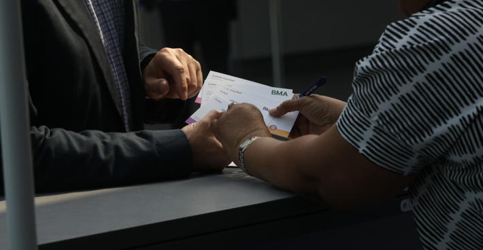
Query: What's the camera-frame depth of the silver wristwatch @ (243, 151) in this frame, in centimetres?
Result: Approximately 132 centimetres.
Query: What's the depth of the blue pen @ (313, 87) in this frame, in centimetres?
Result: Approximately 142 centimetres.
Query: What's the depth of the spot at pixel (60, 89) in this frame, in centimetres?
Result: Approximately 140 centimetres.
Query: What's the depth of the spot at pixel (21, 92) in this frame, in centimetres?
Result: Approximately 93 centimetres.
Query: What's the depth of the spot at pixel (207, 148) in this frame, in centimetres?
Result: Approximately 138 centimetres.
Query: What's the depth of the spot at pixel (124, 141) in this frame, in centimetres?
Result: Approximately 132 centimetres.
